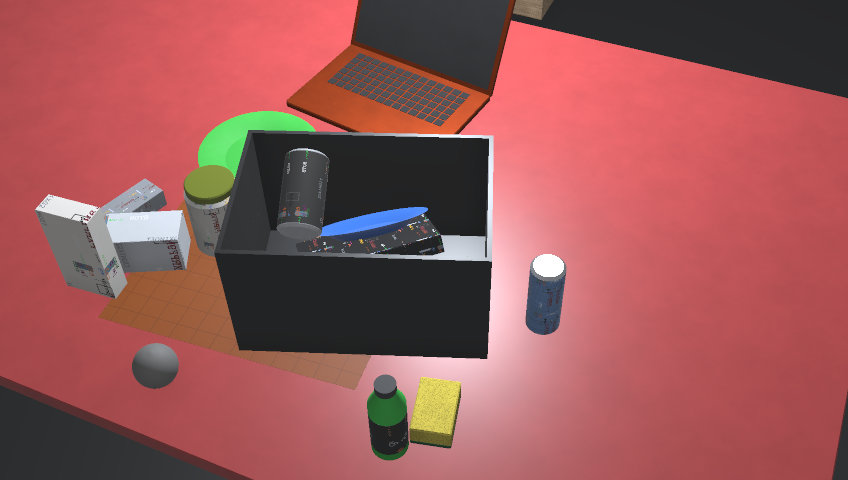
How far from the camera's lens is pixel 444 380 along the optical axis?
1.41 metres

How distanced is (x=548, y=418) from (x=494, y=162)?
1.806ft

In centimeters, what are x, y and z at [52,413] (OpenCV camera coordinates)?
(-91.1, 42.5, 240.3)

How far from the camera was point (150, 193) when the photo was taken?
1695 mm

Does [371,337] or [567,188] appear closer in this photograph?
[371,337]

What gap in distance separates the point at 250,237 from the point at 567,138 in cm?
64.4

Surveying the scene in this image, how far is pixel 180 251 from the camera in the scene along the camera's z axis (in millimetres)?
1585

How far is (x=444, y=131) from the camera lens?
182.9 centimetres

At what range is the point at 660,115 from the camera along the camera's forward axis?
1.87 meters

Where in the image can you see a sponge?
(435, 412)

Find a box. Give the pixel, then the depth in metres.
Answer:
(150,240), 1.565 metres

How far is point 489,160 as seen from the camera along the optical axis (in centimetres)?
146.1

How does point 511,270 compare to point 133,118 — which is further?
point 133,118

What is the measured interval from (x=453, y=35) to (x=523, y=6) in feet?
5.54

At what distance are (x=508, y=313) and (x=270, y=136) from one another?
1.519ft

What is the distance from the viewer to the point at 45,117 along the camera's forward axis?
1.90m

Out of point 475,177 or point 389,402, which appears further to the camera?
point 475,177

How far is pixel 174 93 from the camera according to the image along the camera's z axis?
6.374 ft

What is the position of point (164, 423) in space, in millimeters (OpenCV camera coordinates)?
(-375, 265, 1414)
